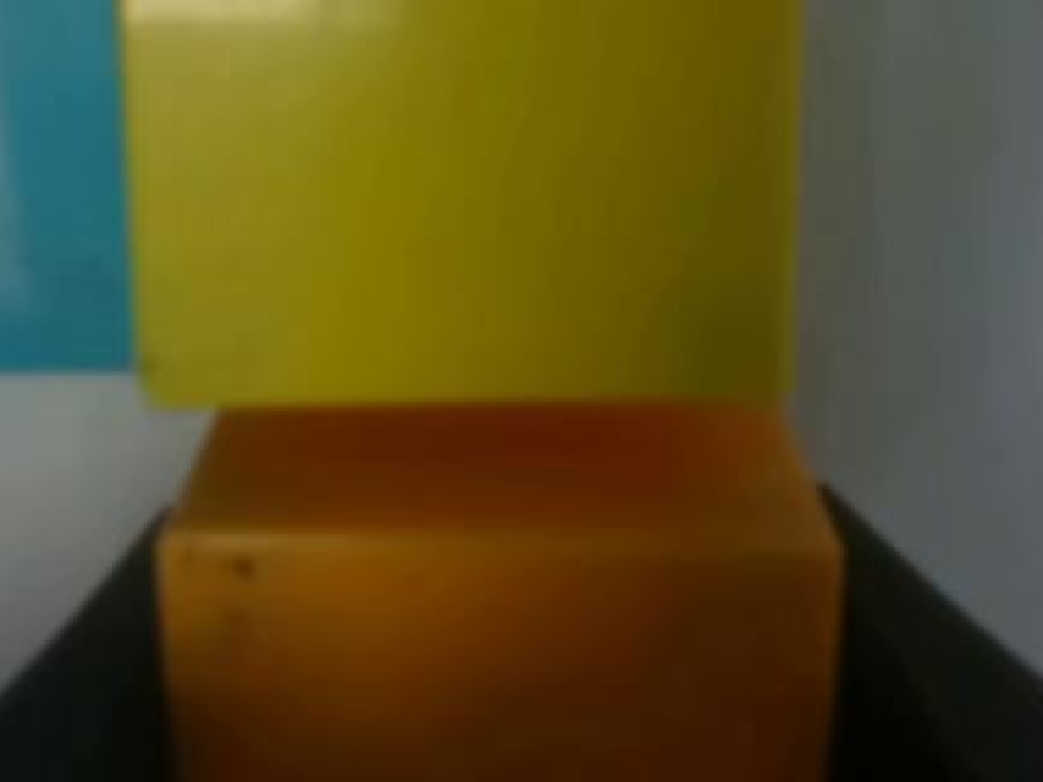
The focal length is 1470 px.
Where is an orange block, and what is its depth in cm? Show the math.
Pixel: (499, 621)
Opposite edges: (159, 592), (839, 592)
Apparent size = 839 − 159 = 680 px
Physical size ≈ 4.3 cm
Depth = focal length × physical size / apparent size = 1470 × 4.3 / 680 = 9.3 cm
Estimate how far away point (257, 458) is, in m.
0.102
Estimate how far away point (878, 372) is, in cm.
13.3
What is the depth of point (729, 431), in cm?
10.6
